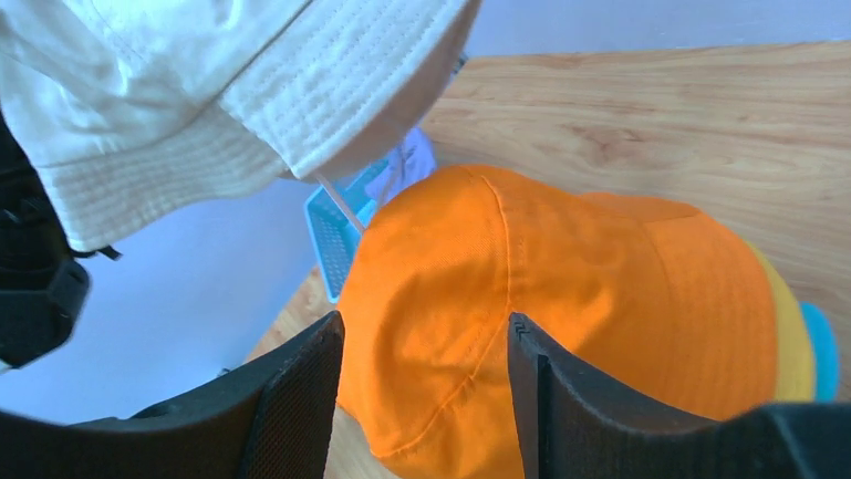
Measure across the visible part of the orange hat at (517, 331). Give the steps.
True span ≈ 19.6 cm
Endpoints: (356, 418), (718, 224)
Span in the image = √((718 - 356)² + (418 - 224)²) = 411 px
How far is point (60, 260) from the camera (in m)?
0.370
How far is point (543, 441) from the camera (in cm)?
9.6
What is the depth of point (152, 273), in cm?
75.4
